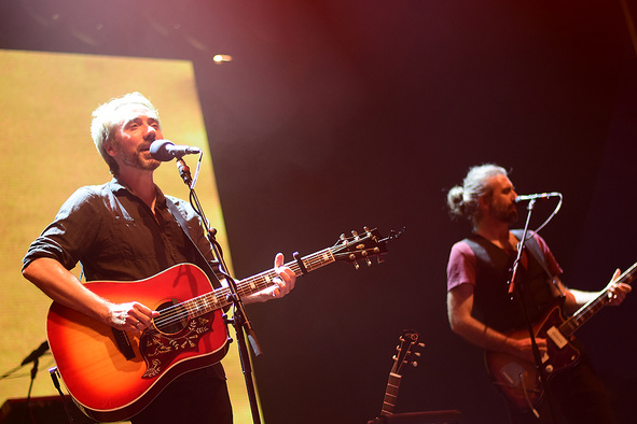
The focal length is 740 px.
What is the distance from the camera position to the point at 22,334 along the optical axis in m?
4.26

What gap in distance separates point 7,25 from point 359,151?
2.66 meters

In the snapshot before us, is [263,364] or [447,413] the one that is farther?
[263,364]

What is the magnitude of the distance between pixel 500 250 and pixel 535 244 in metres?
0.21

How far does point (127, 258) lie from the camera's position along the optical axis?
3.04 meters

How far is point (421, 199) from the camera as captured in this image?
230 inches

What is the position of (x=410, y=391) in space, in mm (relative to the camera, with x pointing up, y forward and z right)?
(-1333, 5467, 679)

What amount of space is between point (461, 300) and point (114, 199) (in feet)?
7.08

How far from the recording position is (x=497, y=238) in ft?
14.9

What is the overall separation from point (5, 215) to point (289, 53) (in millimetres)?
2462

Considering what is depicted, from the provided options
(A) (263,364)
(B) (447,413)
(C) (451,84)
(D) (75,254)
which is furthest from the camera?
(C) (451,84)

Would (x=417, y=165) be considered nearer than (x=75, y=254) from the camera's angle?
No

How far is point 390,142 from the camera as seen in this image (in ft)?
19.3

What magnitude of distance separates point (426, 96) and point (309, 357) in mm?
2335

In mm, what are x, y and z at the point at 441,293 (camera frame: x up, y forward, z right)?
(-631, 5738, 949)

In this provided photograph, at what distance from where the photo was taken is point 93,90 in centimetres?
488

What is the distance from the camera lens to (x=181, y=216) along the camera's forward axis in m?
3.21

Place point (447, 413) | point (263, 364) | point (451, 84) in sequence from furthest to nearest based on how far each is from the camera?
point (451, 84) > point (263, 364) > point (447, 413)

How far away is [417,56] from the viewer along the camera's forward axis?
611 centimetres

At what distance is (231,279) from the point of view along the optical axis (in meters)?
2.70

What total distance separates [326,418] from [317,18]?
3.05 m

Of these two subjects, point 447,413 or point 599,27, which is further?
point 599,27

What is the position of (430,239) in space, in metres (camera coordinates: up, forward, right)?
(-0.22, 5.79, 0.87)
